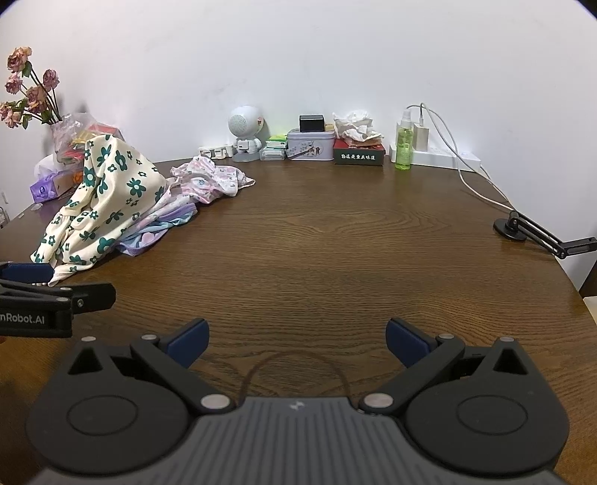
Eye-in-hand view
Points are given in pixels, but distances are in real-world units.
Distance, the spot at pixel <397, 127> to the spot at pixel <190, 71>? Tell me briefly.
Best guess: 21.0 inches.
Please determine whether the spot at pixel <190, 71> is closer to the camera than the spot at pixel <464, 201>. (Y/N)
N.
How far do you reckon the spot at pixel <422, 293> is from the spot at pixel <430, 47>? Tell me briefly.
~21.8 inches
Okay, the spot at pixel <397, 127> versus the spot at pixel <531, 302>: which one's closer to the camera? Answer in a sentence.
That would be the spot at pixel <531, 302>.
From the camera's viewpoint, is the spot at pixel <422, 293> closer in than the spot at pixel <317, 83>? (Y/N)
Y.
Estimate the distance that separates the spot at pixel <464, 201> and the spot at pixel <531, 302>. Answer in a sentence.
My estimate is 9.4 inches.
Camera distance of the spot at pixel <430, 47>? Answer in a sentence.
It's about 17.1 inches away.
